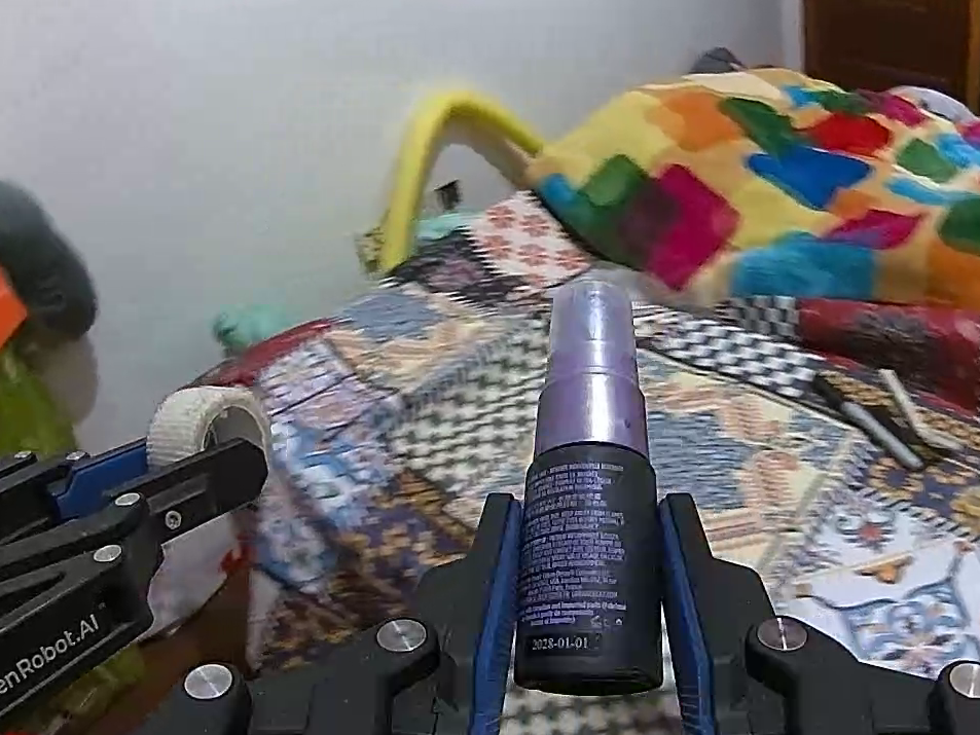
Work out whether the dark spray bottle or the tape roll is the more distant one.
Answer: My answer is the tape roll.
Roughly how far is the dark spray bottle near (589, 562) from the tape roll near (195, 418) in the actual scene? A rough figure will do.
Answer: It comes to 13 centimetres.
